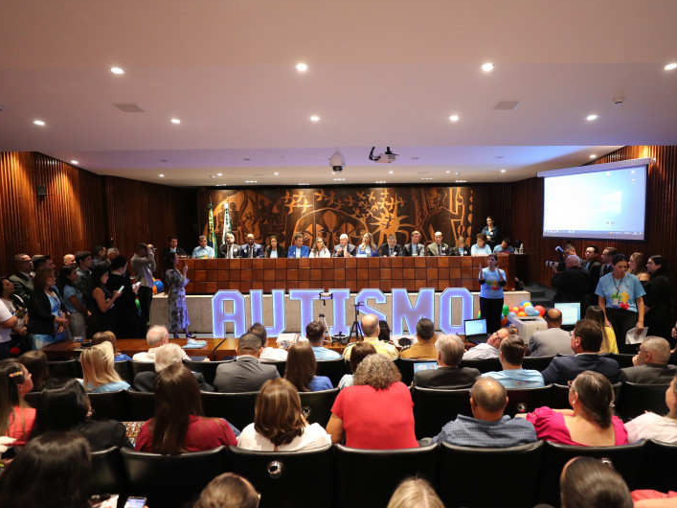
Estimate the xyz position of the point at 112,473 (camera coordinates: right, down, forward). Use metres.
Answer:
(-0.97, 0.95, 1.86)

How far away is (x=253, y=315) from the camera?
650 centimetres

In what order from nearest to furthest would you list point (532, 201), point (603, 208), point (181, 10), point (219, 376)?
point (181, 10)
point (219, 376)
point (603, 208)
point (532, 201)

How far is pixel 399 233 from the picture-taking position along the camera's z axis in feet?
43.3

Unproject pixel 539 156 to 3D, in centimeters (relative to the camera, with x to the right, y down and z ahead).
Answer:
(394, -190, 820)

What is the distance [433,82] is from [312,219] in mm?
9882

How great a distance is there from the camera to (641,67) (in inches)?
125

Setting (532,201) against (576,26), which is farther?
(532,201)

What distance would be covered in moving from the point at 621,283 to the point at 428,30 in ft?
13.1

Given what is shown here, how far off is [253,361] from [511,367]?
177cm

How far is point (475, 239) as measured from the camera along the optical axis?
13.0m

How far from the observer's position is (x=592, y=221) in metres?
6.92

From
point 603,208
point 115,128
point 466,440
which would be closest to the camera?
point 466,440

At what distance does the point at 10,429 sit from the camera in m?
2.07

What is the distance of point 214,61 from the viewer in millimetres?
3104

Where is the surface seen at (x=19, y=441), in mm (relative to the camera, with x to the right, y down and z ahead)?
(-1453, 857, 1991)

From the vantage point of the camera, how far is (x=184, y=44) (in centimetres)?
286

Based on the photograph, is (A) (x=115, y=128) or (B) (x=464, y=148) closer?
(A) (x=115, y=128)

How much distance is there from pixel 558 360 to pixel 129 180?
11119mm

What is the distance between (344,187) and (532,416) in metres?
11.5

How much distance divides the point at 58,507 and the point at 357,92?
349 centimetres

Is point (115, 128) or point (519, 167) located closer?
point (115, 128)

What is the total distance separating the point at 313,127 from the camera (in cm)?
500
